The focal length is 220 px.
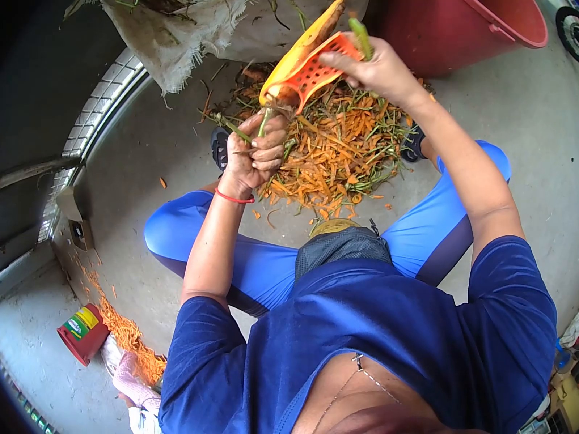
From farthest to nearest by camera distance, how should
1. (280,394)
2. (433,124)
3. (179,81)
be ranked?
(179,81) > (433,124) > (280,394)

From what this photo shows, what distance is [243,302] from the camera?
1.393ft

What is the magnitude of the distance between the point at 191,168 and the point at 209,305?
2.356 ft

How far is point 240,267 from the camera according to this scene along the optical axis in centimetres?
42.3

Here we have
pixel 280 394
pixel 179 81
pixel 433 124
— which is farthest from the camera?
pixel 179 81

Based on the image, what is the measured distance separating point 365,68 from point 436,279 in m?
0.418

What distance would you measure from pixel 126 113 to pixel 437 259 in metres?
1.341

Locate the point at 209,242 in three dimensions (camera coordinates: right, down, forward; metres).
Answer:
(-0.125, 0.039, 0.329)

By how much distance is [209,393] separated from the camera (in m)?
0.138

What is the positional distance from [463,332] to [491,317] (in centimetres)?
3.1

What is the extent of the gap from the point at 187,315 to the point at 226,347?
0.085 m

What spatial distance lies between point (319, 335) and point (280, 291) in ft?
0.789

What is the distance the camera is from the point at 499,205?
0.202m

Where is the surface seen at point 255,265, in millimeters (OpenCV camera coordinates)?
(-69, 99, 444)

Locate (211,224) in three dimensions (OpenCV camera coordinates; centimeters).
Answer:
(-12.2, 1.1, 33.3)

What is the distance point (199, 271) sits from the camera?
0.324 m

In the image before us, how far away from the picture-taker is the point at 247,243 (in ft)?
1.484

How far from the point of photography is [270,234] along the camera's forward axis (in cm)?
89.0

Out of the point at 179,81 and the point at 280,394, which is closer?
the point at 280,394

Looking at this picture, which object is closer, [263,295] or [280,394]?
[280,394]

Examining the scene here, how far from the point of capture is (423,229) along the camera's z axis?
38.0cm

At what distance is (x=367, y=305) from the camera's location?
0.708 feet
